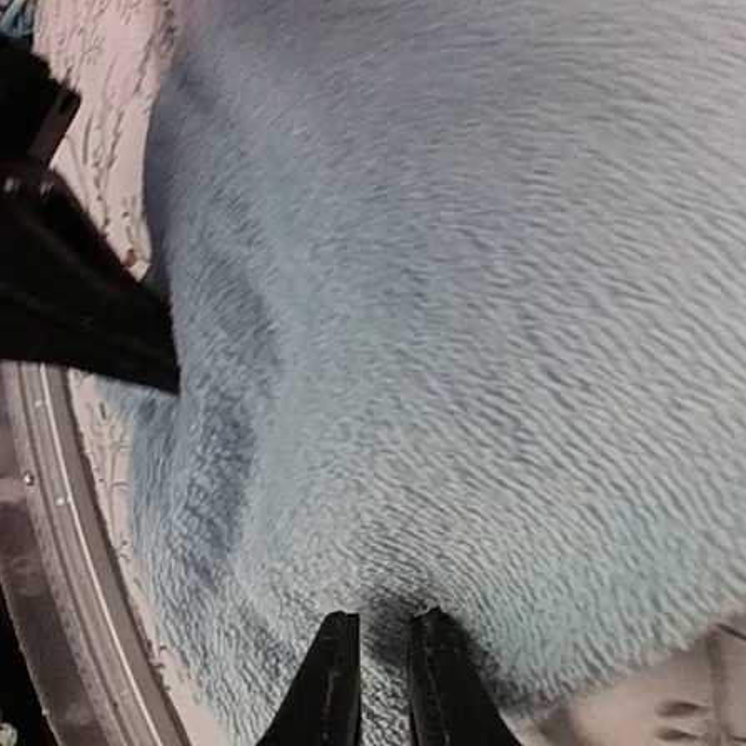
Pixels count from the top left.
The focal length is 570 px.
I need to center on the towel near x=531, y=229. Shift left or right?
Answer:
right
